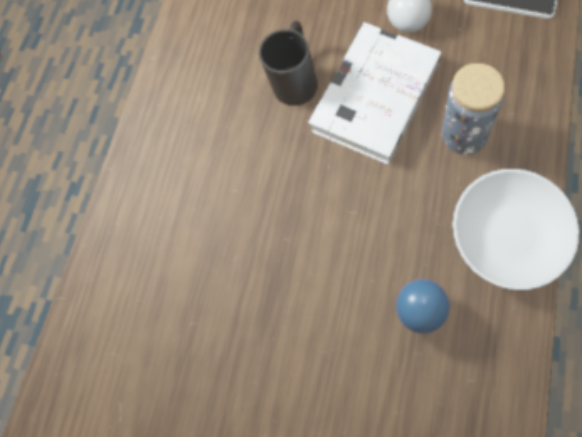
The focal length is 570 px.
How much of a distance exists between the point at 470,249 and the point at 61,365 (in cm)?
55.1

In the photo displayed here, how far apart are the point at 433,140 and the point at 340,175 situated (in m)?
0.143

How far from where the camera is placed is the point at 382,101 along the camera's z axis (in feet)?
2.608

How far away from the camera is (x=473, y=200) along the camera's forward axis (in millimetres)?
745

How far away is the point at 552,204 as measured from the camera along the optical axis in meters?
0.724

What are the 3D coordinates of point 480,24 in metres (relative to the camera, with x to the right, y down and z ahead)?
(0.293, -0.302, 0.837)

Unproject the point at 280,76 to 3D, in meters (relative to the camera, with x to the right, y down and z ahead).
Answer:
(-0.013, -0.193, 0.769)

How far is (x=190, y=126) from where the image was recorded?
0.869 metres

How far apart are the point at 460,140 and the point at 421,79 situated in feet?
0.385

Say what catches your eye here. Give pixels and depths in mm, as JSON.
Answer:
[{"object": "ball", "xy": [423, 306], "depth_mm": 675}, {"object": "jar", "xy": [471, 108], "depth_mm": 650}]

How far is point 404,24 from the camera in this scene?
813 mm

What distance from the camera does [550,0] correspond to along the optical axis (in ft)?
2.687

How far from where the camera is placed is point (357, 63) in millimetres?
819

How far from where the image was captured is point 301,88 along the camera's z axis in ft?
2.644
